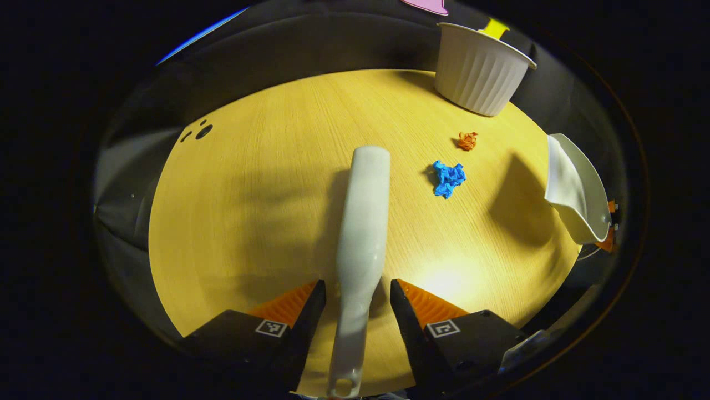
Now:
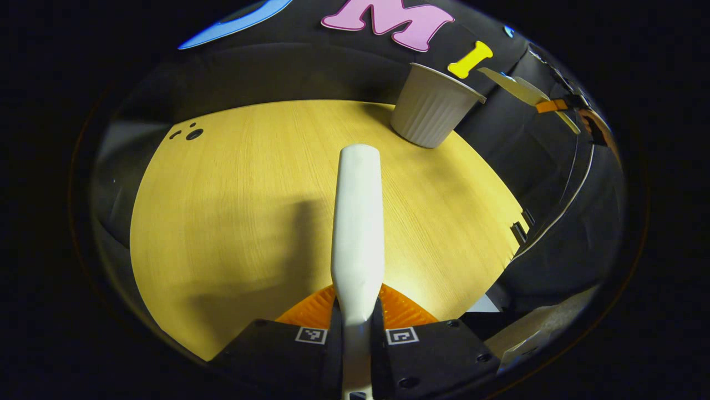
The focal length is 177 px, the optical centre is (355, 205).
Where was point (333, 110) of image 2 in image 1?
[363, 80]
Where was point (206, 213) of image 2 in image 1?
[212, 223]
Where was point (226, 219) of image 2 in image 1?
[232, 230]
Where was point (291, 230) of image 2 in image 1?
[315, 244]
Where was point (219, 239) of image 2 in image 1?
[226, 257]
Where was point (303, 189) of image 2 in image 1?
[331, 181]
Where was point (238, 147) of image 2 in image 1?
[248, 136]
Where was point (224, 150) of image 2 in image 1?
[232, 143]
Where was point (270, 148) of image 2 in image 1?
[286, 131]
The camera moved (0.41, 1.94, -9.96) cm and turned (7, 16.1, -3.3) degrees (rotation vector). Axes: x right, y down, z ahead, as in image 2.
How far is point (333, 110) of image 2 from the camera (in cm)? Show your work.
Same point in image 1: (363, 80)
Lens distortion: too large to triangulate
Depth ≈ 47.9 cm
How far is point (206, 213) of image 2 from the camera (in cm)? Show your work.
Same point in image 1: (212, 223)
Lens distortion: too large to triangulate
Depth ≈ 22.0 cm
